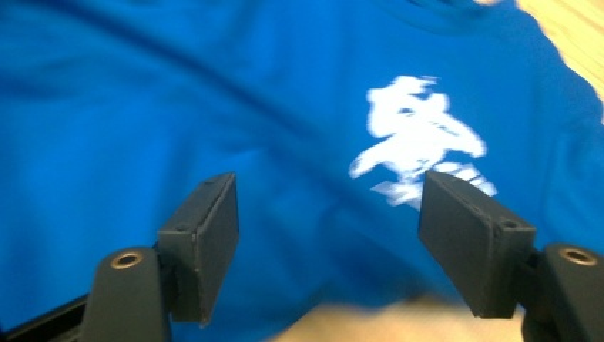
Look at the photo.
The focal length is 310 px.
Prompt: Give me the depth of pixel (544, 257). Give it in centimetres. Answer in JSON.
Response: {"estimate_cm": 6.1}

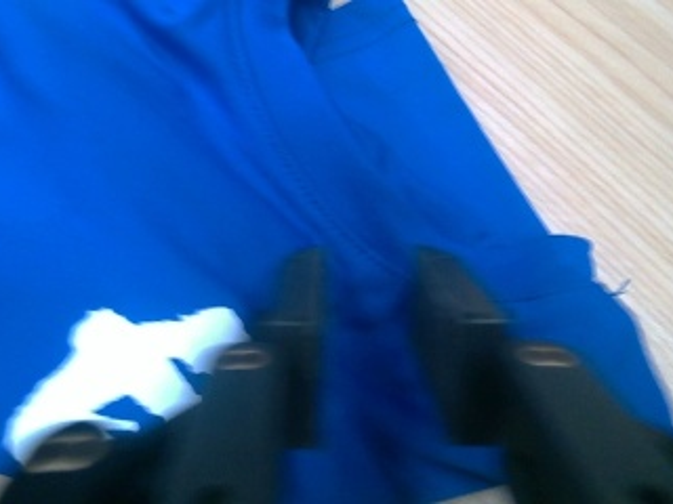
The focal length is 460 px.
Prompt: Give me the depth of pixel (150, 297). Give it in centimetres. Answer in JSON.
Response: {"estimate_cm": 9.7}

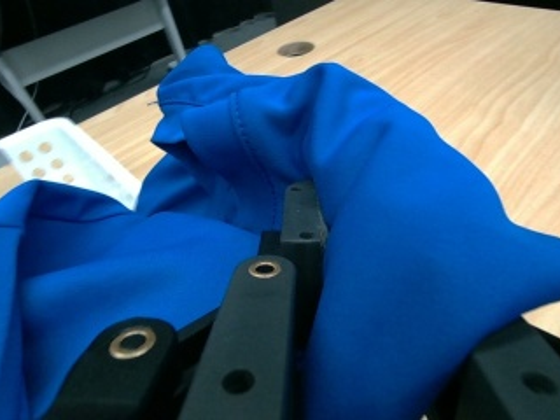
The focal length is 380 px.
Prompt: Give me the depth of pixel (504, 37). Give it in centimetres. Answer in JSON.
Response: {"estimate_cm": 43.6}

